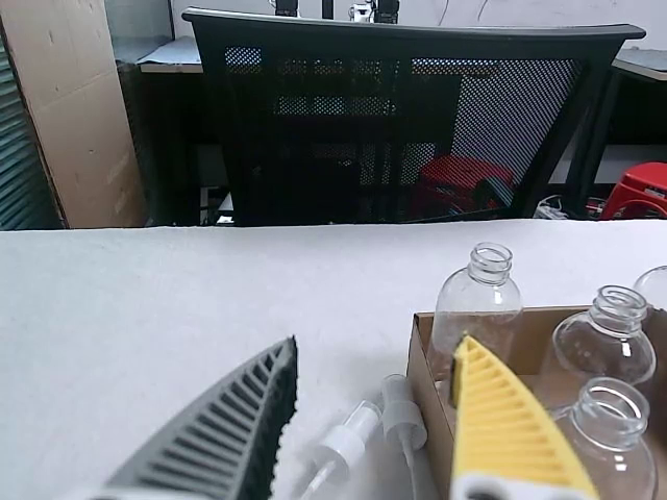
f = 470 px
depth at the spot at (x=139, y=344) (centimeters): 40
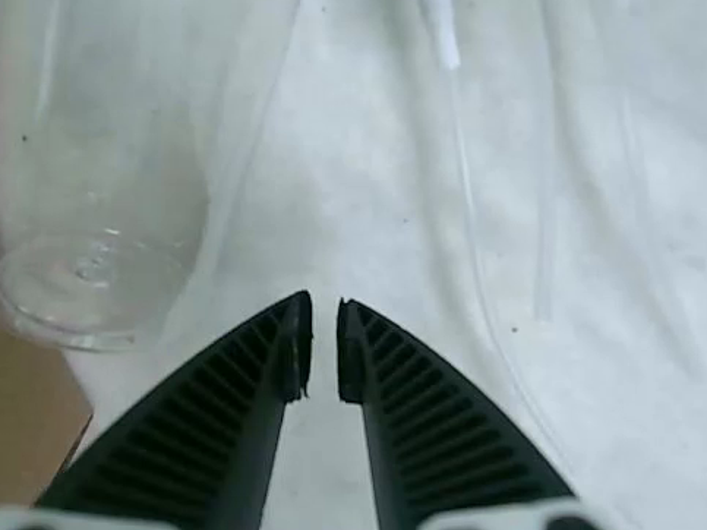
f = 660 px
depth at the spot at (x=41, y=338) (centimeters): 15
